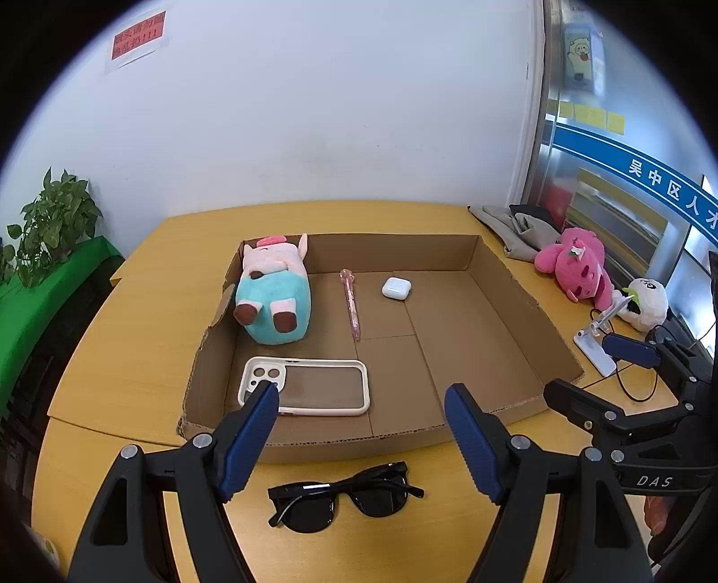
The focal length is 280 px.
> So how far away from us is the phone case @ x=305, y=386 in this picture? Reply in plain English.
The phone case @ x=305, y=386 appears at a camera distance of 31.7 cm.
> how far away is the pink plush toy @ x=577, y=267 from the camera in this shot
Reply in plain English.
The depth of the pink plush toy @ x=577, y=267 is 46.7 cm.
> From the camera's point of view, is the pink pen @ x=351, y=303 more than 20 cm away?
yep
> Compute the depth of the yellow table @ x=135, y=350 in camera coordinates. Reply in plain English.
The yellow table @ x=135, y=350 has a depth from the camera of 33.4 cm.
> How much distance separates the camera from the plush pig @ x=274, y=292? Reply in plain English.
The image puts the plush pig @ x=274, y=292 at a depth of 31.0 cm.
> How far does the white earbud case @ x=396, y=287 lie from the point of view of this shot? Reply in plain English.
The white earbud case @ x=396, y=287 sits 45.3 cm from the camera.
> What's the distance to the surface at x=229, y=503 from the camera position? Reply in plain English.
The surface at x=229, y=503 appears at a camera distance of 20.5 cm.
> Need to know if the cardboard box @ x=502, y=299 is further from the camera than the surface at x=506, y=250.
nope
